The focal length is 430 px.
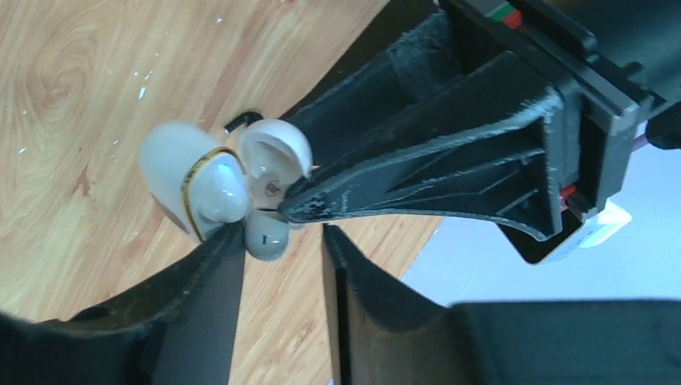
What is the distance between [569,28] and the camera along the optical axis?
118 millimetres

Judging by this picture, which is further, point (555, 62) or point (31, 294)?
point (31, 294)

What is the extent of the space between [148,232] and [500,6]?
299 millimetres

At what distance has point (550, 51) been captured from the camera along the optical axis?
0.123m

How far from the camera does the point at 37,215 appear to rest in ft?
0.884

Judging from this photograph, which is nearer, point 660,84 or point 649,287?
point 660,84

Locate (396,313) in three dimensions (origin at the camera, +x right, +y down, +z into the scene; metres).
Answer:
(0.009, 0.020, 0.073)

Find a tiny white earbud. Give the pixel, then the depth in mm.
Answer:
[267, 235], 137 mm

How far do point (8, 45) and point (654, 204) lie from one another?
24.87 inches

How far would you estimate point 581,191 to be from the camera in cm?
17.9

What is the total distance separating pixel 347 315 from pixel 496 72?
77 mm

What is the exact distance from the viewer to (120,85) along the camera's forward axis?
10.30 inches

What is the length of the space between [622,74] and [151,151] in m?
0.127

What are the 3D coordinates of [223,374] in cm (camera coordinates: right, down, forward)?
(-3.2, 4.9, 11.6)

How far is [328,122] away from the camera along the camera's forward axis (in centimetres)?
14.9

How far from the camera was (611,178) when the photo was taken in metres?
0.158

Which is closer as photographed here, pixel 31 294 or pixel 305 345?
pixel 31 294

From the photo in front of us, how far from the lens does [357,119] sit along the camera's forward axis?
0.153m
